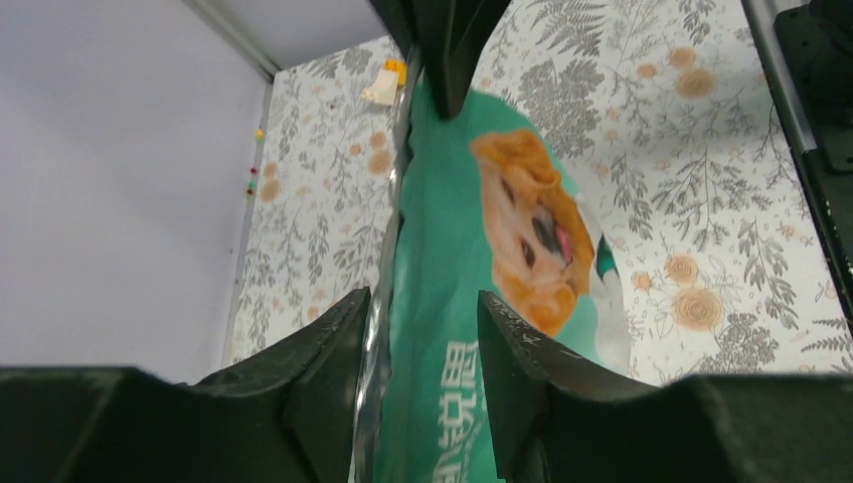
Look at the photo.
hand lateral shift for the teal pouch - Right 4 centimetres.
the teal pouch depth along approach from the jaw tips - 6 centimetres.
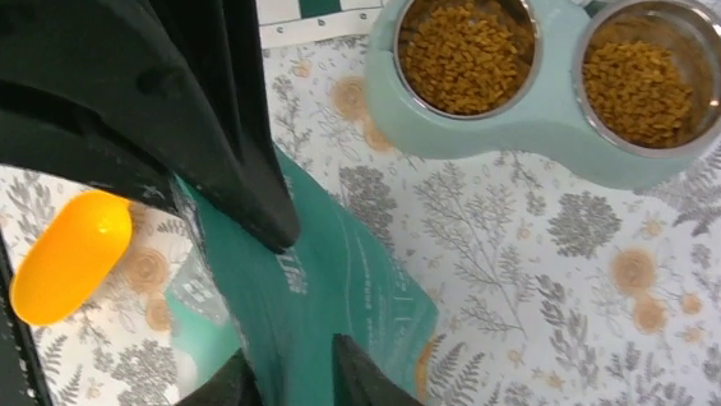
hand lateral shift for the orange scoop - Left 19 centimetres.
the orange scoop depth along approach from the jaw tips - 24 centimetres.
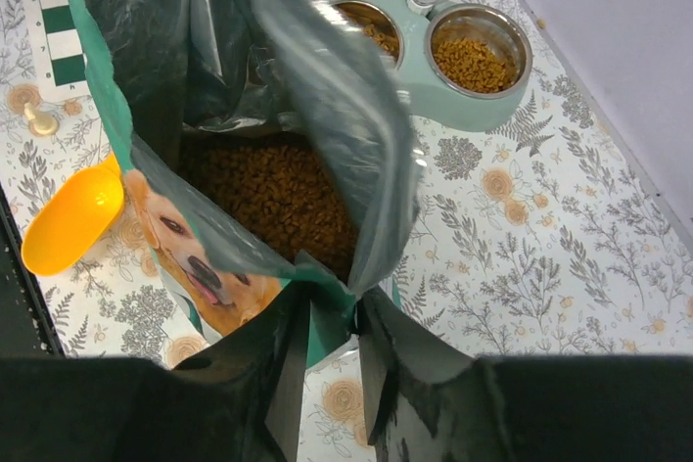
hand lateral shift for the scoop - Left 26 centimetres.
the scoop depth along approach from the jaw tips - 22 centimetres.
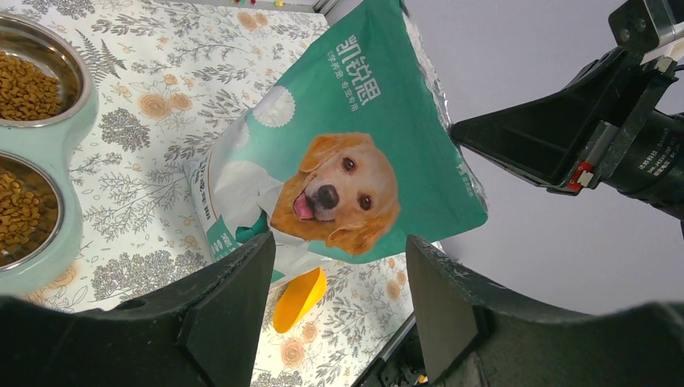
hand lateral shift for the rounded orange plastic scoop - Left 5 centimetres.
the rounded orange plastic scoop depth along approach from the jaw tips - 14 centimetres.
